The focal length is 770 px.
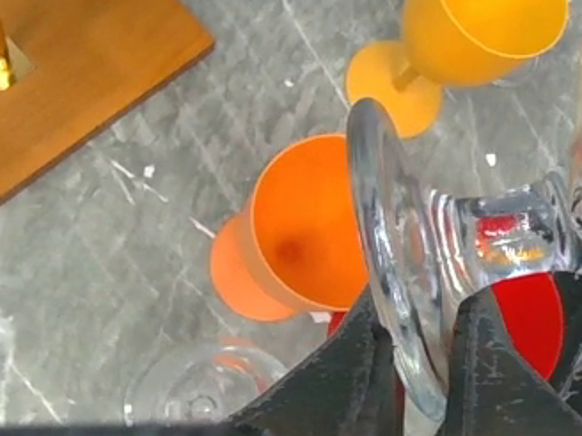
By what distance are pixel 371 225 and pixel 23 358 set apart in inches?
15.83

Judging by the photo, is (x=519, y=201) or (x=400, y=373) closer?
(x=400, y=373)

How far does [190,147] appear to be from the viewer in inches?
20.43

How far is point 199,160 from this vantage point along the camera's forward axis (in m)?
0.52

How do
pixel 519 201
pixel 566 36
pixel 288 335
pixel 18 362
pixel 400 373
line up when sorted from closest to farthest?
pixel 400 373, pixel 519 201, pixel 18 362, pixel 288 335, pixel 566 36

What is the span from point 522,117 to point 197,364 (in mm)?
303

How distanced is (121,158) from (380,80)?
18.4 centimetres

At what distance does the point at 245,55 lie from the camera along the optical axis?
0.54 metres

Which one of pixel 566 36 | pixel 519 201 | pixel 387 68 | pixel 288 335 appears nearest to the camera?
pixel 519 201

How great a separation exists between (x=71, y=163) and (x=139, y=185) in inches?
1.57

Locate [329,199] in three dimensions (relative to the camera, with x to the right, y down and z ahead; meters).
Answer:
(0.022, -0.010, 0.419)

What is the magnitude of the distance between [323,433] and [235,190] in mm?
447

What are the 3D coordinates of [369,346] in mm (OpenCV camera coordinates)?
(11, 18, 105)

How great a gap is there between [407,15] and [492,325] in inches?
14.36

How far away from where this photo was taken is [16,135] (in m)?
0.48

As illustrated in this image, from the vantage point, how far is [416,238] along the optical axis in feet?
0.39

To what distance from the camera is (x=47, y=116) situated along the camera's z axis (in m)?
0.48

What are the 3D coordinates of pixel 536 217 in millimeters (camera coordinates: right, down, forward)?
(40, 0, 121)

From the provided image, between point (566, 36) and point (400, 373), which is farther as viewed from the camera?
point (566, 36)

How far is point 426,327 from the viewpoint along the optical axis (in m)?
0.11

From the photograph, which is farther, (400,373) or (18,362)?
(18,362)

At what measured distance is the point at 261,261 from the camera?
1.144 feet

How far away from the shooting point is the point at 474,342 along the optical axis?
10.3 cm
